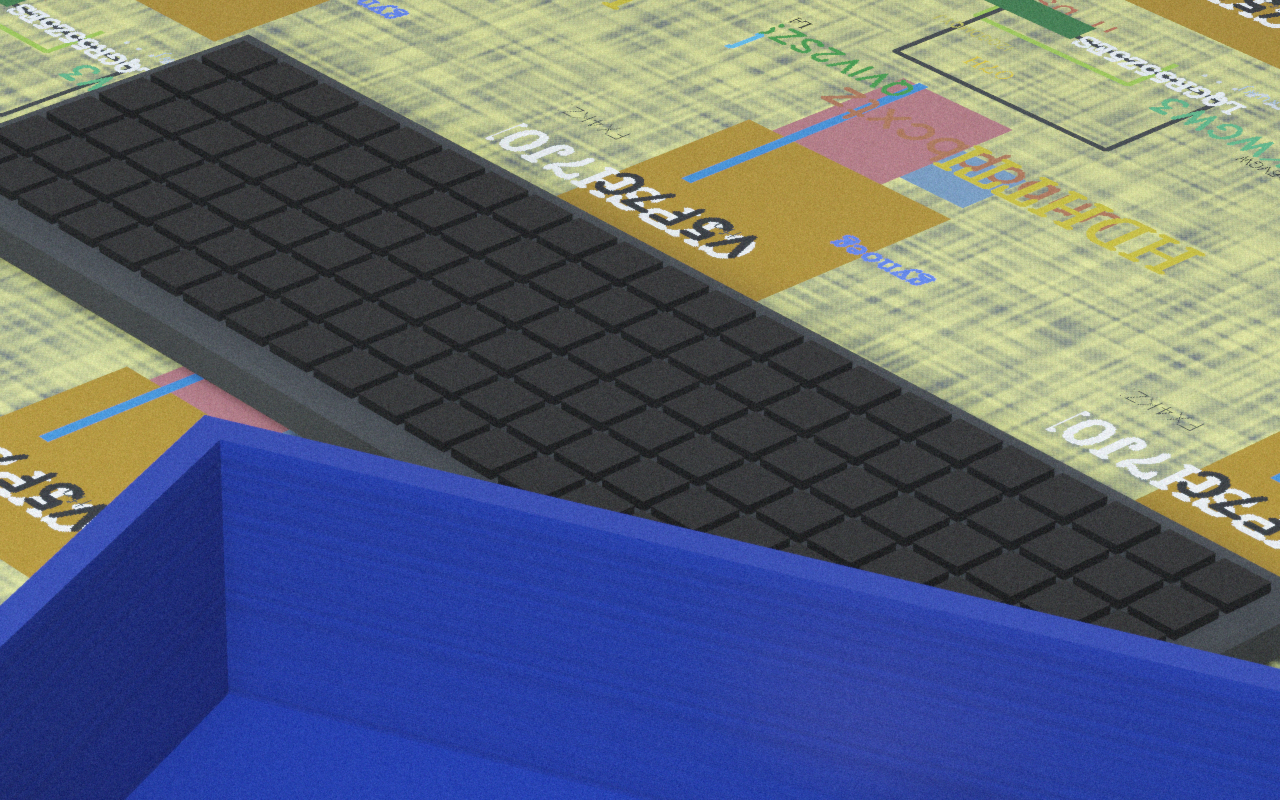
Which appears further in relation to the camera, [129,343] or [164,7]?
[164,7]

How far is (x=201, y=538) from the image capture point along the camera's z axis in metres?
1.349

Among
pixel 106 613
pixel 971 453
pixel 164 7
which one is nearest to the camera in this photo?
pixel 106 613

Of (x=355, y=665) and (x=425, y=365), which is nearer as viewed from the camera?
(x=355, y=665)

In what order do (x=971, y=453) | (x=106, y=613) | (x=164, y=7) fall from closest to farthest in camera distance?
(x=106, y=613), (x=971, y=453), (x=164, y=7)

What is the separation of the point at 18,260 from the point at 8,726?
0.324 meters

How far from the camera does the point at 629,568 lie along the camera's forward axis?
4.306 feet

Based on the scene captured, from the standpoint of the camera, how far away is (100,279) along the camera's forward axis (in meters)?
1.550

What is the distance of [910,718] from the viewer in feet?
4.257

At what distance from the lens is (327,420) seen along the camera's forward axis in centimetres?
148.4

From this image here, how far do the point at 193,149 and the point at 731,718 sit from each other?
0.362m

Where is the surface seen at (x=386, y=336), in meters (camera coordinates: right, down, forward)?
(-0.069, -0.017, 1.518)

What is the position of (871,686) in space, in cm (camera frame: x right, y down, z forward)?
(5.4, 6.6, 129.8)

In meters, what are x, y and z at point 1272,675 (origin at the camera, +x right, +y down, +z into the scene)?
(0.142, 0.062, 1.257)

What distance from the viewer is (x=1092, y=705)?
1.274 m

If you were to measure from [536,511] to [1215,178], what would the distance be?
0.384 metres

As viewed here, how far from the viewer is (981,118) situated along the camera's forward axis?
5.482 feet

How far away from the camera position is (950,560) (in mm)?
1413

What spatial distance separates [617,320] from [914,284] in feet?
0.331

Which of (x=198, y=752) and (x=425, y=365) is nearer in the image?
(x=198, y=752)

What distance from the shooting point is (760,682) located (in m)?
1.311

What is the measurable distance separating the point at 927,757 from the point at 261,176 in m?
0.374

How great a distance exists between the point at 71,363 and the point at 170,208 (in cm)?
6.6
